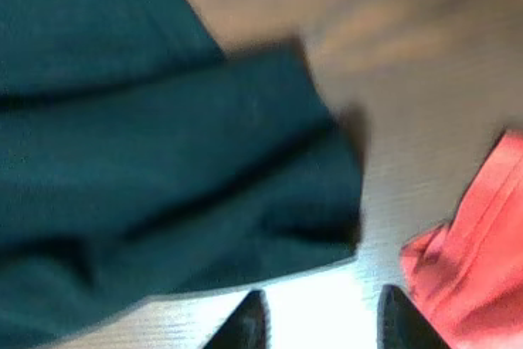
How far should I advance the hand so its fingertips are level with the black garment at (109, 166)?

6.2 inches ahead.

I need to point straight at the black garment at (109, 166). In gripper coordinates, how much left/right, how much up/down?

The gripper should go 4.7 inches to the left and 1.6 inches down.

